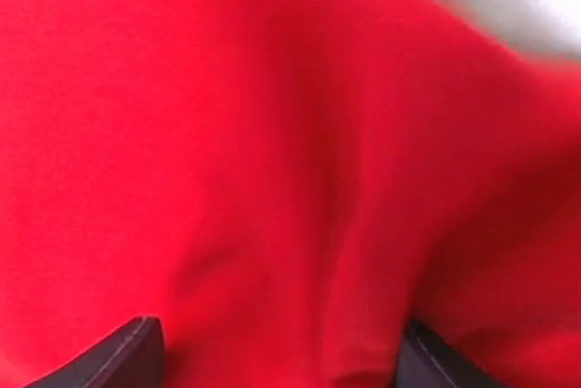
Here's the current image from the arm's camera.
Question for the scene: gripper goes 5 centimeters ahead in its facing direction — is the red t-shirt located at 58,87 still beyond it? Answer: no
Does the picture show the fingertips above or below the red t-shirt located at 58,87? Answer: below
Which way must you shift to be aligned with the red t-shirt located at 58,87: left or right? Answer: left
